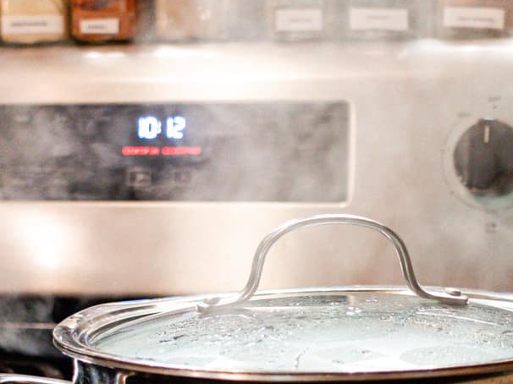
**Question:** I'm curious how long the lid handle at <333, 219> is. [inches] Roughly is fine. Just the number.
**Answer:** 5

